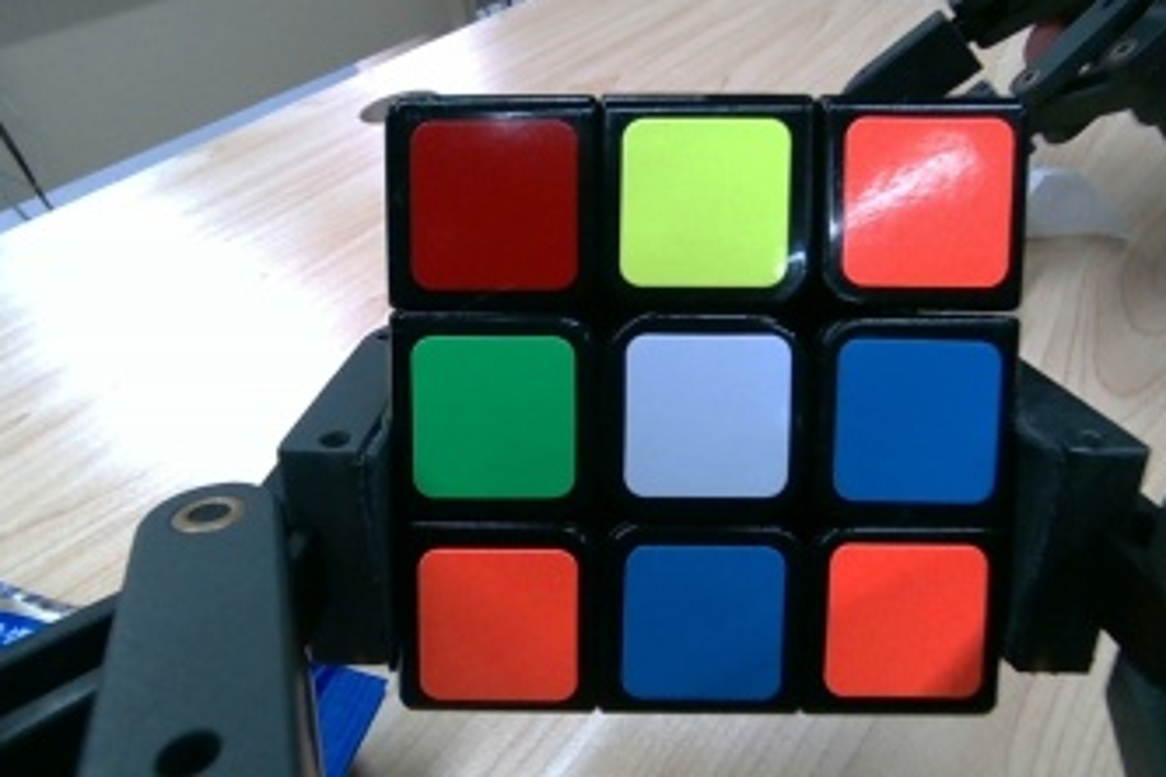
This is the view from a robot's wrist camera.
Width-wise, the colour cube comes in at 60 mm.
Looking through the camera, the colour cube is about 73 mm away.
